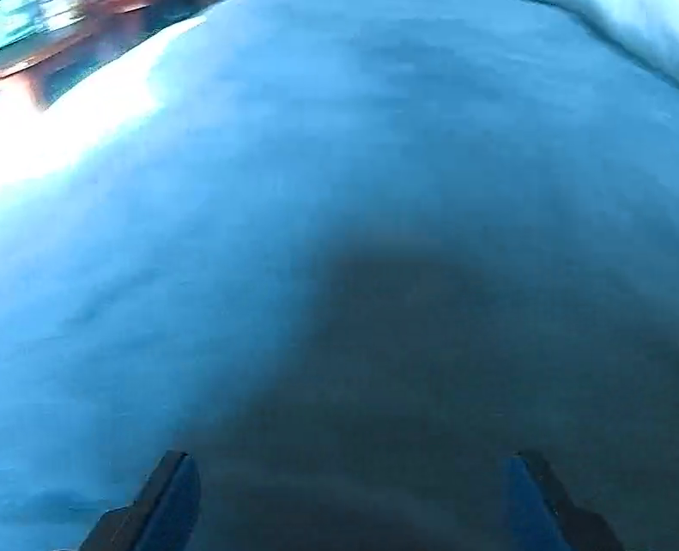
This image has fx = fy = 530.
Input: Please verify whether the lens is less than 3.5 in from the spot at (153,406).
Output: nope
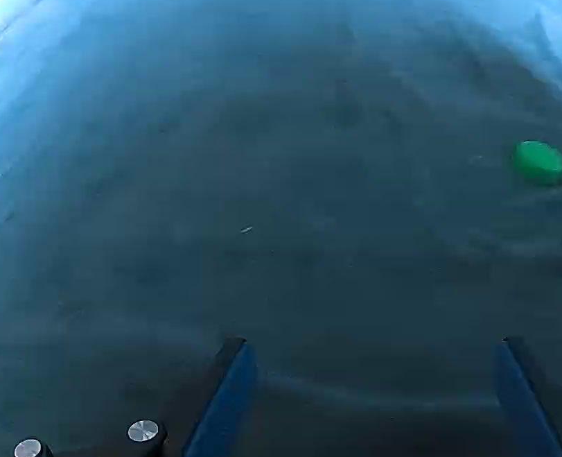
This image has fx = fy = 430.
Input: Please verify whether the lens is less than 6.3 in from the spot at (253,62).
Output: nope
